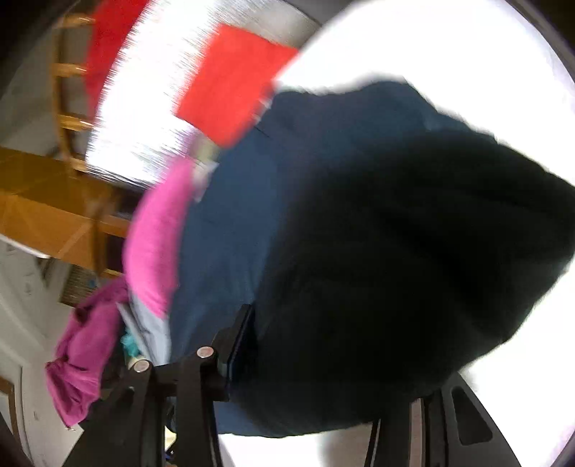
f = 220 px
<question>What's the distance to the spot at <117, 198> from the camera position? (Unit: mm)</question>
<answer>756 mm</answer>
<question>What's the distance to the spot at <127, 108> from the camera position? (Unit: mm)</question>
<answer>534 mm</answer>
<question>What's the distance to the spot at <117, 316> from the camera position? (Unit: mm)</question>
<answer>610 mm</answer>
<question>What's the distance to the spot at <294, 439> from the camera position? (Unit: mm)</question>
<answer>135 mm</answer>
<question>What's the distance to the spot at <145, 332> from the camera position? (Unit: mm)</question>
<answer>613 mm</answer>
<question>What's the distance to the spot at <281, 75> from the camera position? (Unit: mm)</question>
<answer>406 mm</answer>
